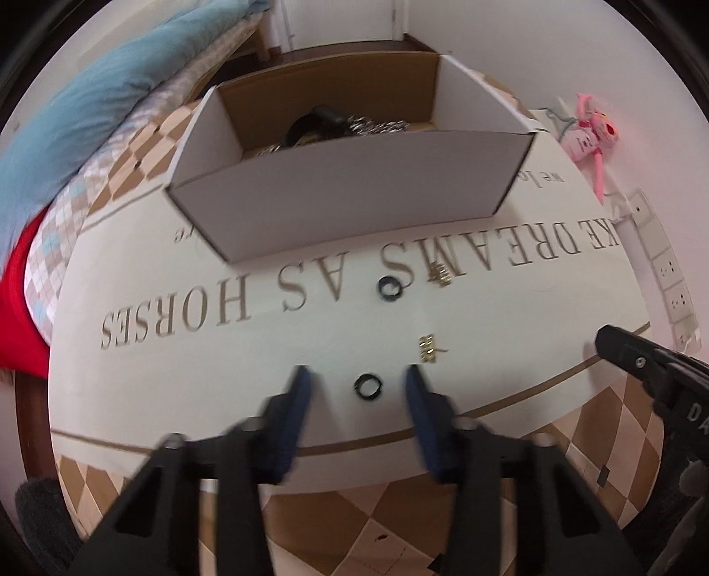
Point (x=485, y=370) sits 12.6 cm from the camera.
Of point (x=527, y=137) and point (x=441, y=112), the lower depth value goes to point (x=527, y=137).
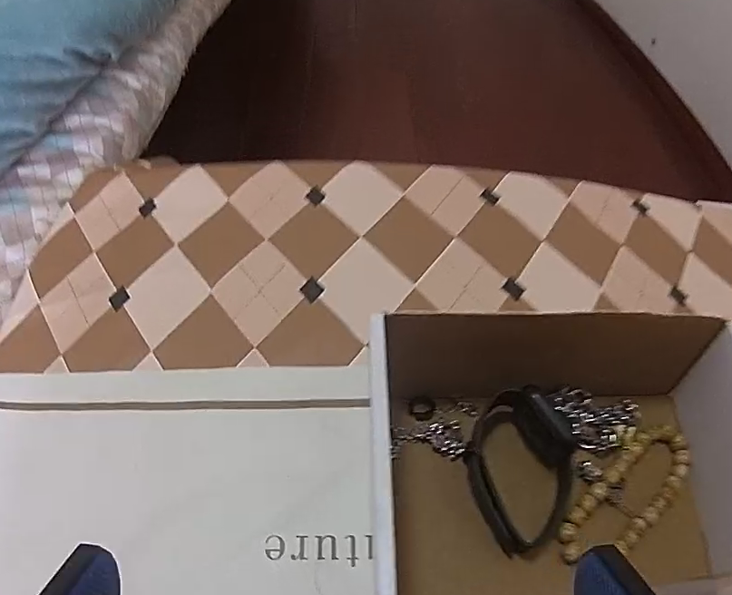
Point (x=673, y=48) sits 127.0 cm from the camera.
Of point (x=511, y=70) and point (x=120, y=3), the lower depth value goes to point (x=120, y=3).
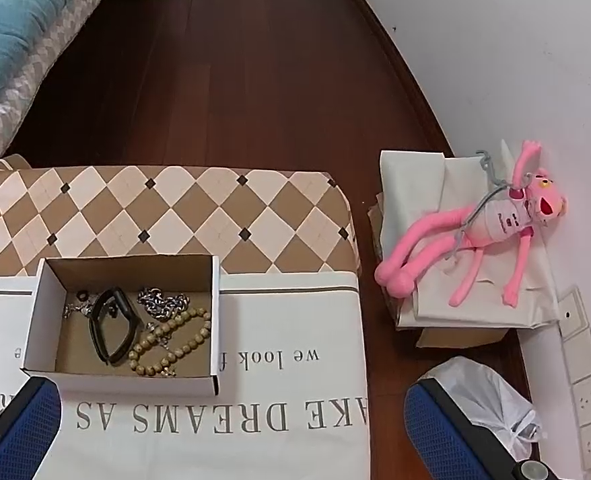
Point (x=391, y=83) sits 153.5 cm from the camera.
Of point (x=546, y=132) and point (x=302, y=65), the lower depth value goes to point (x=546, y=132).
